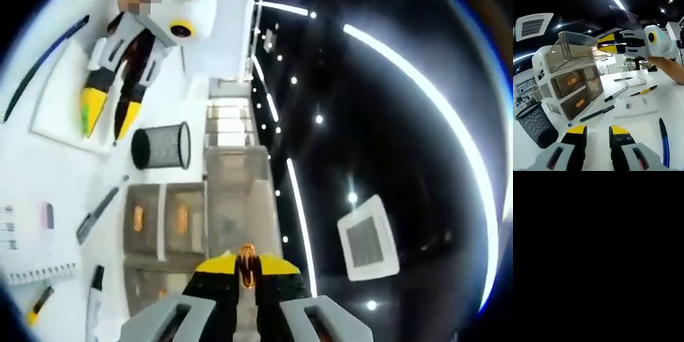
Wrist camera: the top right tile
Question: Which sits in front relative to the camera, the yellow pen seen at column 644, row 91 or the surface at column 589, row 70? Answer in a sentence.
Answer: Of the yellow pen seen at column 644, row 91 and the surface at column 589, row 70, the camera is closer to the yellow pen seen at column 644, row 91.

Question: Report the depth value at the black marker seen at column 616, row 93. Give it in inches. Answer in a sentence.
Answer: Relative to the camera, the black marker seen at column 616, row 93 sits at a depth of 11.3 in.

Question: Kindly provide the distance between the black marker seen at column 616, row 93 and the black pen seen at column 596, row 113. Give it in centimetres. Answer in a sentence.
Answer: The Euclidean distance from the black marker seen at column 616, row 93 to the black pen seen at column 596, row 113 measures 12.2 cm.

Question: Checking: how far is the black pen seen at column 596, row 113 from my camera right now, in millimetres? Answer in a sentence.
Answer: In camera coordinates, the black pen seen at column 596, row 113 has a depth of 202 mm.

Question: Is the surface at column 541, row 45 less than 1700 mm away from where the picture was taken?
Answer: no

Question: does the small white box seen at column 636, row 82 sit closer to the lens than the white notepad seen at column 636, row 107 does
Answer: no

